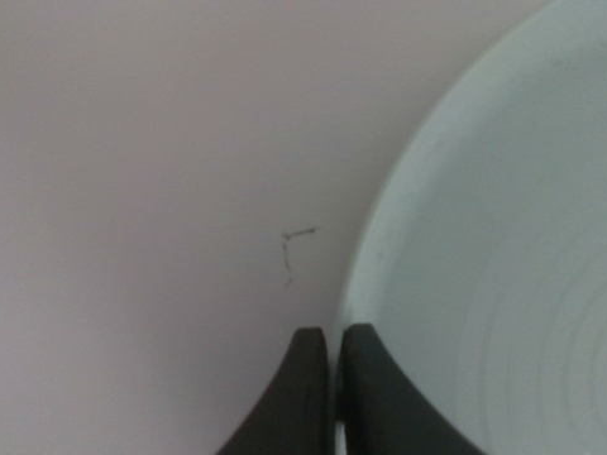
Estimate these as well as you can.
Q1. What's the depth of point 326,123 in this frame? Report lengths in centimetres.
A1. Its depth is about 14.5 centimetres.

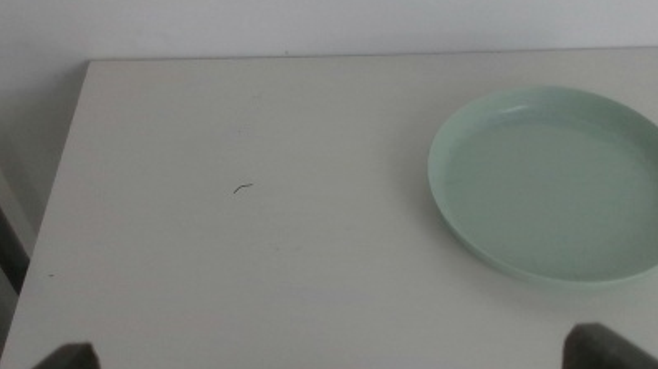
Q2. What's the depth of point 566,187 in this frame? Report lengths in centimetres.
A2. Its depth is about 58.0 centimetres.

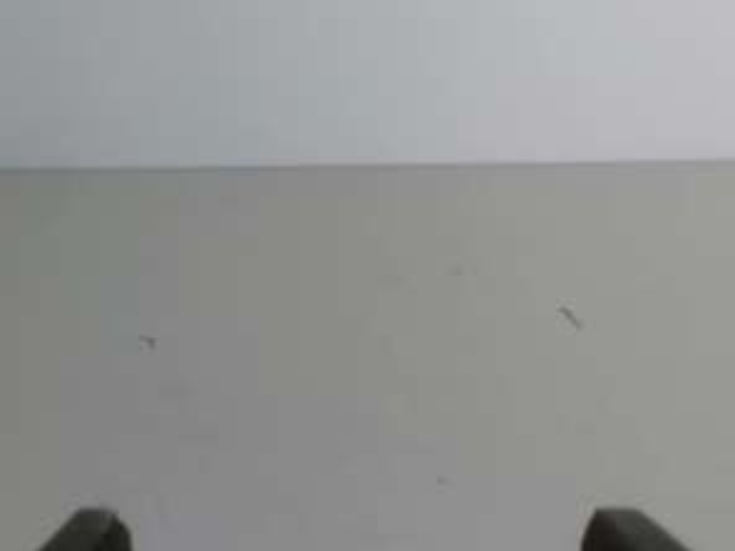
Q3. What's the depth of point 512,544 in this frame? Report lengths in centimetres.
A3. Its depth is about 46.1 centimetres.

